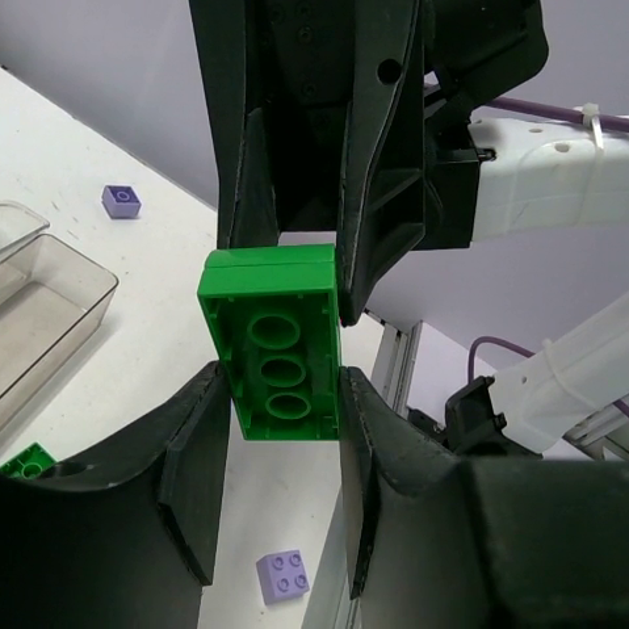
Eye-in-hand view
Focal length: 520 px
On screen, relative to the green lego at column 268, row 300, is the purple cube at column 282, row 579 up or down? -> Down
hey, quick one: if someone slid the green lego at column 268, row 300 over to the purple cube at column 282, row 579, would it be getting closer to the camera or farther from it? -> Farther
Is the purple cube at column 282, row 579 narrow enough to fit between fingers that open to 2 cm? Reply YES or NO. -> NO
